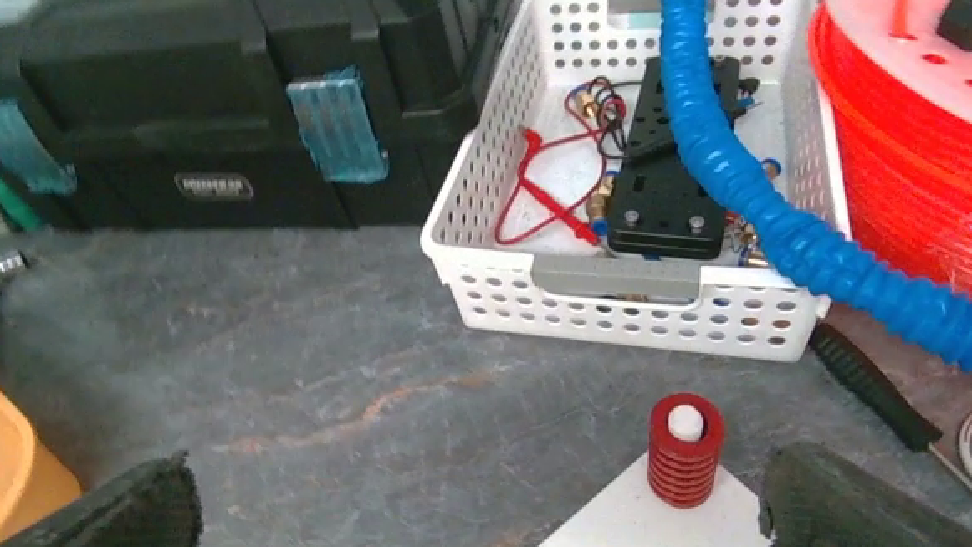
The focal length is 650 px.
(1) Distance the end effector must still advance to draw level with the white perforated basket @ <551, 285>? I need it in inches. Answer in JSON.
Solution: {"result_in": 8.4}
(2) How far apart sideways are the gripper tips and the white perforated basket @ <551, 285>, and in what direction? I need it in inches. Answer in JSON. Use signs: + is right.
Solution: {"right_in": 1.7}
